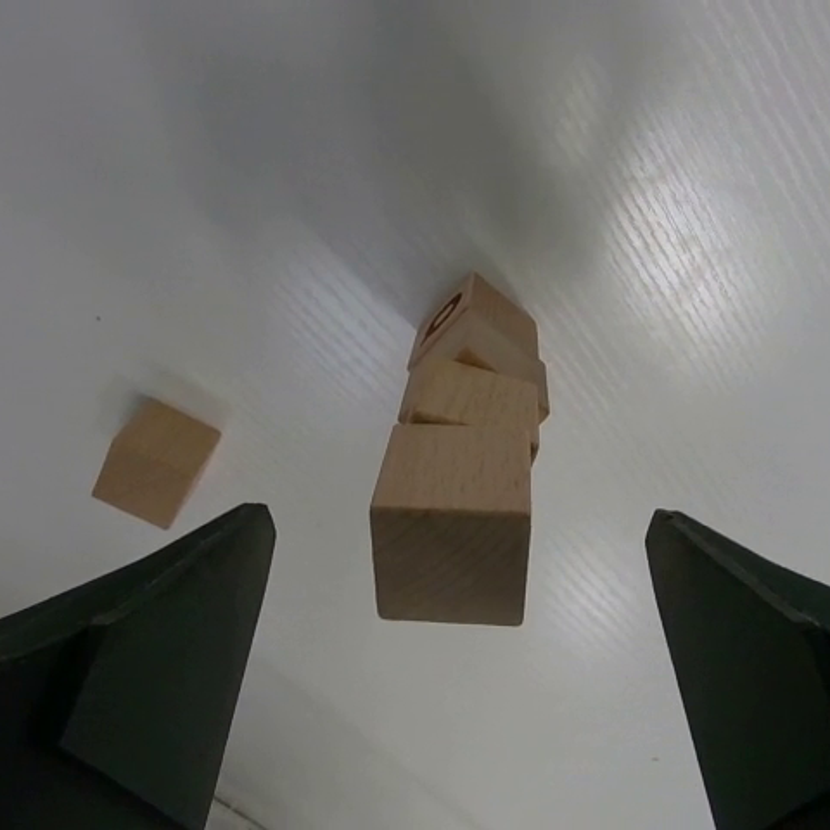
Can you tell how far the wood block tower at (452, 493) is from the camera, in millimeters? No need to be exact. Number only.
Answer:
130
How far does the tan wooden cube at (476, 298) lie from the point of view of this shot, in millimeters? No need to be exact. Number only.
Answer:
206
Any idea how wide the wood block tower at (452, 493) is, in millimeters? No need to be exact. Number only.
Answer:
30
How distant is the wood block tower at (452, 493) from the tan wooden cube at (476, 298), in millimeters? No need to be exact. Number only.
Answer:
92
